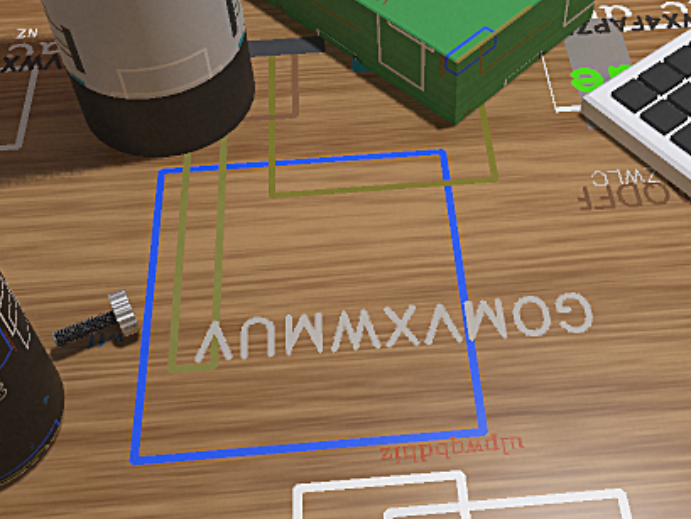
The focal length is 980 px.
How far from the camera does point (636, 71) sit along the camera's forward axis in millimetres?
482

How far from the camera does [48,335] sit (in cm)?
42.8

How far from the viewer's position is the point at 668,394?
392mm

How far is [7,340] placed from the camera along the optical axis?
13.64 inches

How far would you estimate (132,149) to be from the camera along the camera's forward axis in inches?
19.01

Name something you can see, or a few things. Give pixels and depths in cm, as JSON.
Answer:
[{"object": "bolt", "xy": [102, 322], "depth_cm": 41.6}]

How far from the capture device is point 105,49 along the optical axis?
43.0 cm

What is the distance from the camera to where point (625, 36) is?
51.8 centimetres
